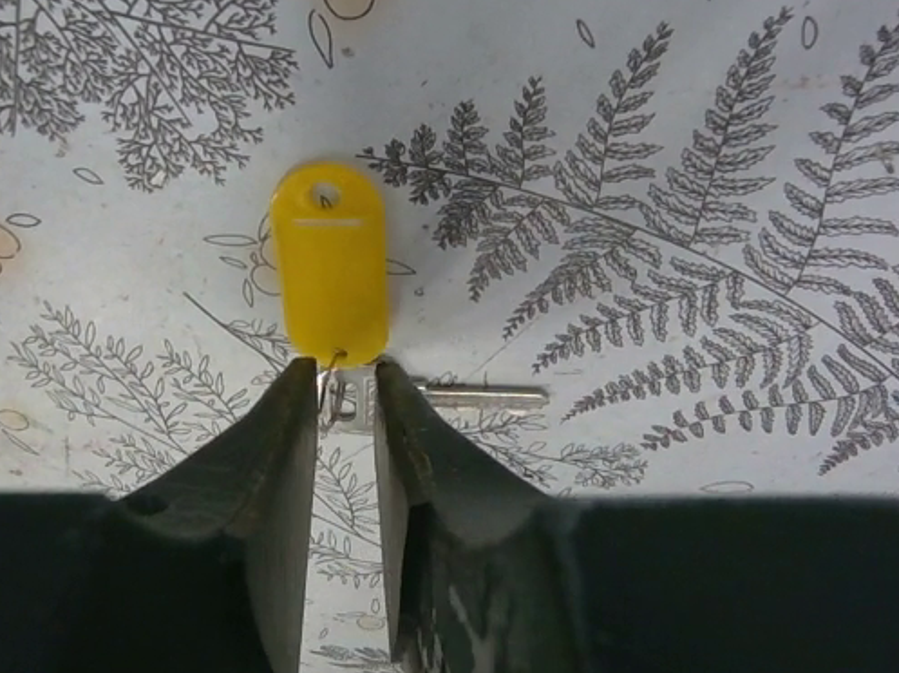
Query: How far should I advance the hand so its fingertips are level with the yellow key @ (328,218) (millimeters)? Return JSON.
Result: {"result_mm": 14}
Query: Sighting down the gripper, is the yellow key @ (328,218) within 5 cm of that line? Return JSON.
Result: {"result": true}
